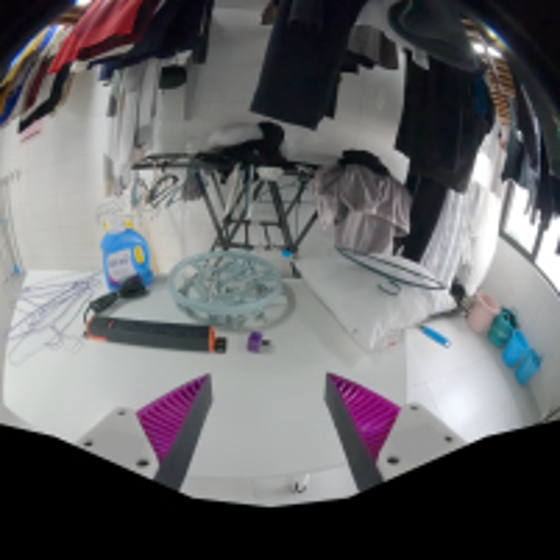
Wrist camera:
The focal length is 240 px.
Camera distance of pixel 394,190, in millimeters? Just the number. 1201
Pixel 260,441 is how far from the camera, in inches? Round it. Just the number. 14
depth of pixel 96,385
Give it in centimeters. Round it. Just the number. 36
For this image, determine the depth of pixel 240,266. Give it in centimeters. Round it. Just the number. 75
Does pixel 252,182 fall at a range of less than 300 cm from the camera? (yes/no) Yes.
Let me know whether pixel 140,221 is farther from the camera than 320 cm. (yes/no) No.
